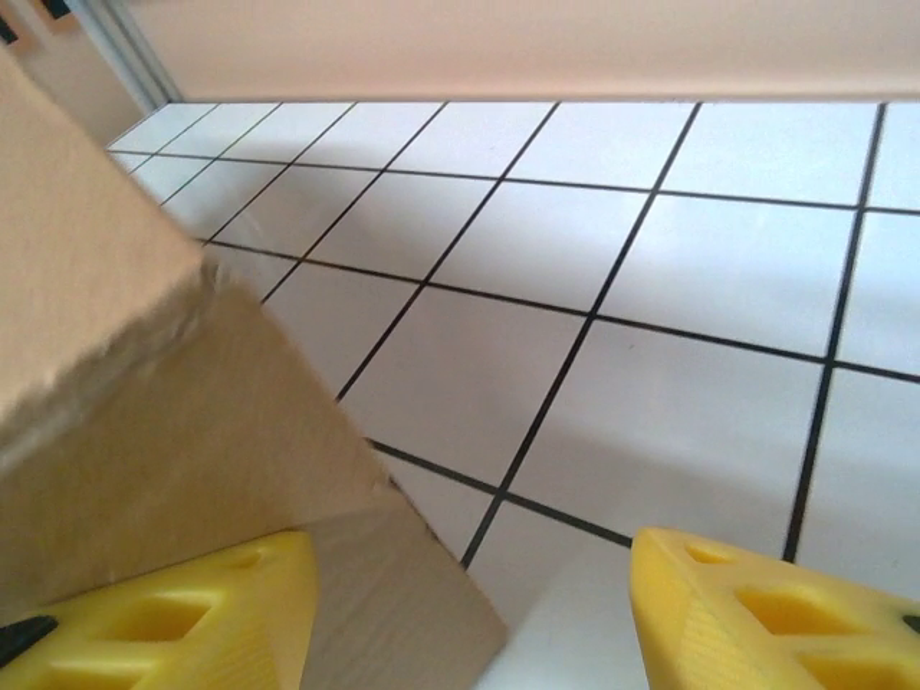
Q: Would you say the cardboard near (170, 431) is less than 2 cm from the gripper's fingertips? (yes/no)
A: No.
